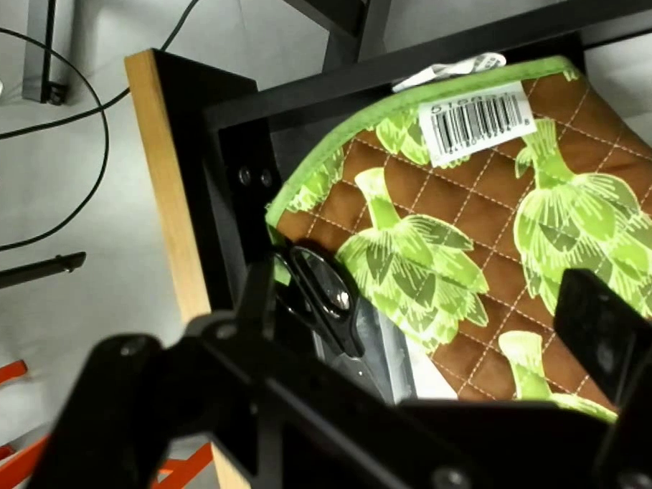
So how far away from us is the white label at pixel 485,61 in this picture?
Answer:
240 millimetres.
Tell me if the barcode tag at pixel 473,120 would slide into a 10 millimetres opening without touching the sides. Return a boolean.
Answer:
false
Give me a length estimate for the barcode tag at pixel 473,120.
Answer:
48 millimetres or so.
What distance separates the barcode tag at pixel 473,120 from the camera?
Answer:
Estimated at 242 millimetres.
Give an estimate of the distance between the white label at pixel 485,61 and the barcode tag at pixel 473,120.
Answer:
Around 27 millimetres.
